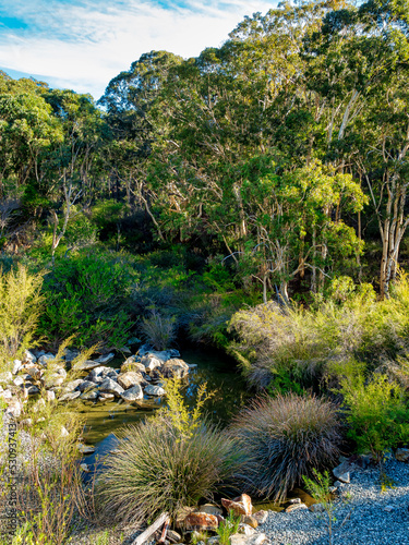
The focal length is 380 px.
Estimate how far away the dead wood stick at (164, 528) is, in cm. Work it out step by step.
Edge pixels: (169, 516), (160, 543)
Actual size ≈ 29.8 cm
Size in the image = √((169 - 160)² + (543 - 516)²) = 28 px
Depth = focal length · actual size / size in the image = 380 · 29.8 / 28 = 404.4 cm
